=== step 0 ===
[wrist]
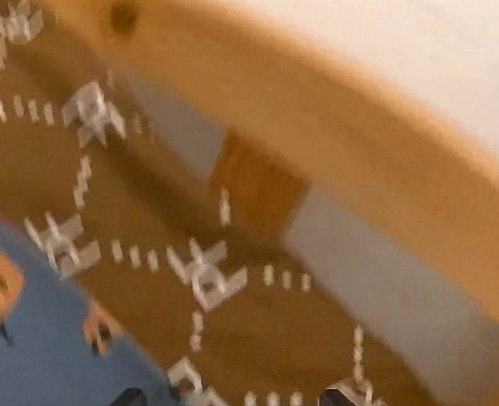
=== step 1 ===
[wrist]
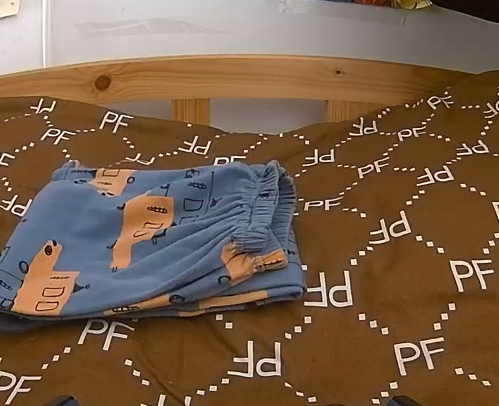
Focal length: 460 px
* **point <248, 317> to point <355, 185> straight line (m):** 0.17
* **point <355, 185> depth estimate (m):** 0.40
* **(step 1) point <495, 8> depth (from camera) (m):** 0.37
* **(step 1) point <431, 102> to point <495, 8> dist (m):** 0.14
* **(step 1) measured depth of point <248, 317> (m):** 0.29
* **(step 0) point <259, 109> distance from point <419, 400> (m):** 0.14
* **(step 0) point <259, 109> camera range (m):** 0.21
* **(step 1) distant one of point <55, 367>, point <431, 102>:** point <431, 102>
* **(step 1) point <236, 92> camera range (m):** 0.55
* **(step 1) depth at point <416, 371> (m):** 0.25
